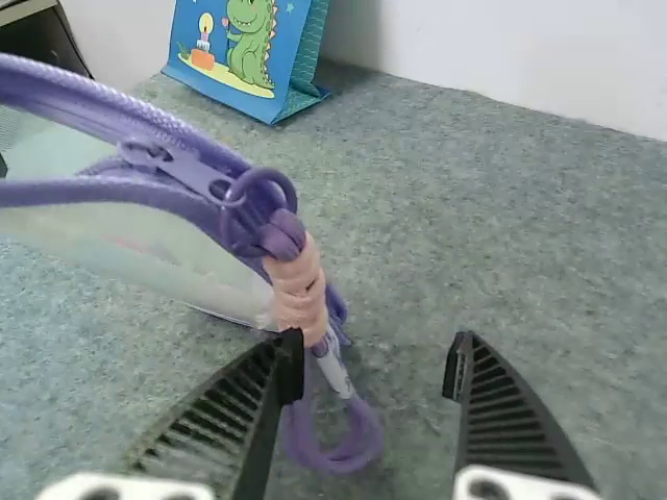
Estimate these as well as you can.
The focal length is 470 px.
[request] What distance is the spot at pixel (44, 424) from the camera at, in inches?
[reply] 10.7 inches
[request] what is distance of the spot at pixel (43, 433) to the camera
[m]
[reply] 0.268 meters
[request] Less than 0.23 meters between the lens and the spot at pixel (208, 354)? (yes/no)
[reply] no
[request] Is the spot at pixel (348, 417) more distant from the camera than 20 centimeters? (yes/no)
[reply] yes
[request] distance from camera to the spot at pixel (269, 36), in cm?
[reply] 45.7 centimeters
